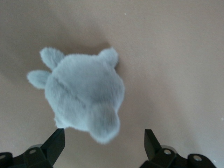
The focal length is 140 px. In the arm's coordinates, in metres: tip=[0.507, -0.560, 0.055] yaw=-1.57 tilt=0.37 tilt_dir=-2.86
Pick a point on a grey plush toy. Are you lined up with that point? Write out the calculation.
Grey plush toy: at (84, 96)
Going straight down, the gripper lands at: (102, 108)
Error right in the image: about -0.020 m
Error up in the image: about 0.050 m
Image right, in the arm's axes = (cos(yaw), sin(yaw)) = (cos(-1.57), sin(-1.57)) = (0.001, -1.000)
Image up, in the arm's axes = (-sin(yaw), cos(yaw)) = (1.000, 0.001)
Move = error right * image right + error up * image up = -0.020 * (0.001, -1.000) + 0.050 * (1.000, 0.001) = (0.050, 0.020) m
Target = tip + move = (0.507, -0.560) + (0.050, 0.020) = (0.557, -0.540) m
Length of the move = sqrt(0.050^2 + 0.020^2) = 0.054 m
Lined up (within 0.02 m)? 0.054 >= 0.02, so no
